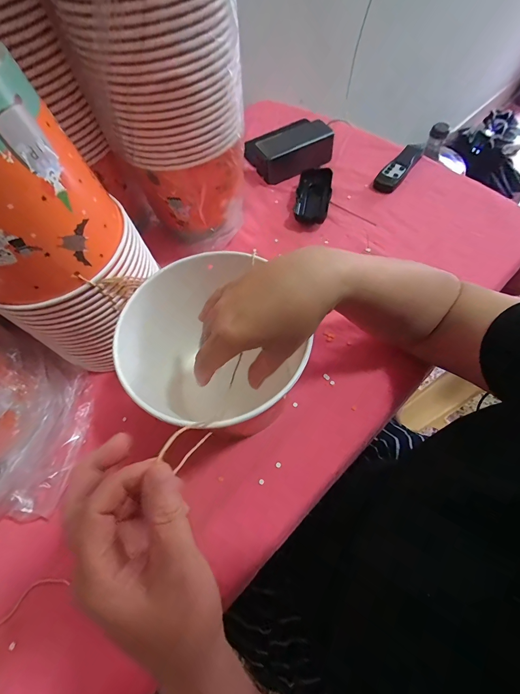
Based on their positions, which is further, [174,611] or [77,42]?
[77,42]

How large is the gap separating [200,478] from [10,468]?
188 millimetres

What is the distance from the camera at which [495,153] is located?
1374 mm

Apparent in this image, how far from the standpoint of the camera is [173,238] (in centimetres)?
48.7

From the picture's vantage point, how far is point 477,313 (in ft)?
0.987

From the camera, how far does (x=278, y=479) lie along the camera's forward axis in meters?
0.328

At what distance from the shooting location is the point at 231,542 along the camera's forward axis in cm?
30.1

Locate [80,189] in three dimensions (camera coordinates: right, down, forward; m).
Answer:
(-0.148, -0.130, 0.255)

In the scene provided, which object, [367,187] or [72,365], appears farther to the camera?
[367,187]

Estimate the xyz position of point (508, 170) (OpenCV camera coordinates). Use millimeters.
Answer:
(1122, -795, 1404)

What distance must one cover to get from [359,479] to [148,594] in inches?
15.76

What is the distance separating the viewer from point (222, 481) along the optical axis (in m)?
0.328

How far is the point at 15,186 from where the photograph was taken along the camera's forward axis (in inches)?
8.28

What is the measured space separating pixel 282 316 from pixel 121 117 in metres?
0.298

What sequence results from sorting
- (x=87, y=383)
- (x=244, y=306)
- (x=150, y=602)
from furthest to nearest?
(x=87, y=383), (x=244, y=306), (x=150, y=602)

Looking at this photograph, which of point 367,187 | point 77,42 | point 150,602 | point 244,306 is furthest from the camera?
point 367,187

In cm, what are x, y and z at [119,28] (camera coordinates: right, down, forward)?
(-11.6, -26.3, 25.5)

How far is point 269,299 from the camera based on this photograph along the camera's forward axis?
20.8cm

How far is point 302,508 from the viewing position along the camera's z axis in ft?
1.039

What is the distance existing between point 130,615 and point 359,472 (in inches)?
16.04

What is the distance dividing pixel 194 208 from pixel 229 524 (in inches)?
15.13

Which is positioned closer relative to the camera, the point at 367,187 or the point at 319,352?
the point at 319,352

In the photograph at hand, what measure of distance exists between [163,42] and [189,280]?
0.208 m
